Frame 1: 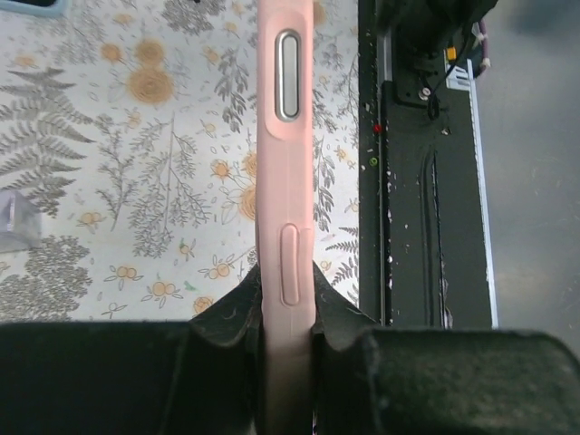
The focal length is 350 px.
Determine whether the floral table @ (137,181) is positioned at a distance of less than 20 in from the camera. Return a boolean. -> True
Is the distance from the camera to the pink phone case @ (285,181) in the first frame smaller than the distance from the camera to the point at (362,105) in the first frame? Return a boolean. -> True
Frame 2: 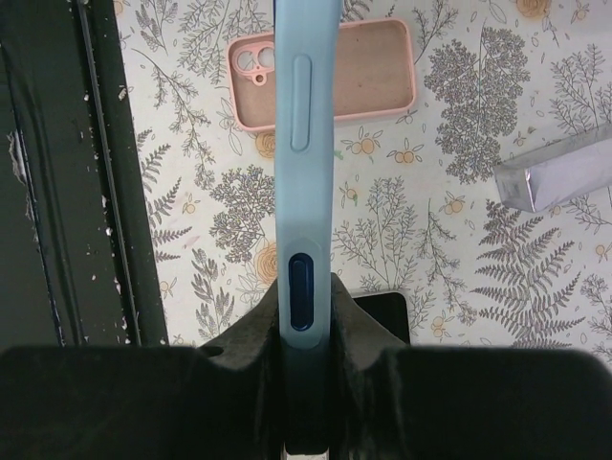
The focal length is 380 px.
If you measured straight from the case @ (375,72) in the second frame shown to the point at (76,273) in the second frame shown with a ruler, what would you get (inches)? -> It comes to 12.2 in.
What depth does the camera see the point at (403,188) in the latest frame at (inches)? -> Around 12.8 in.
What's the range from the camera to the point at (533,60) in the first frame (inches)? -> 19.7 in from the camera.
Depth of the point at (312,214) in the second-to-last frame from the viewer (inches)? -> The depth is 3.0 in.
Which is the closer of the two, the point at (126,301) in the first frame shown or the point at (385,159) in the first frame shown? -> The point at (126,301) in the first frame shown sits closer.
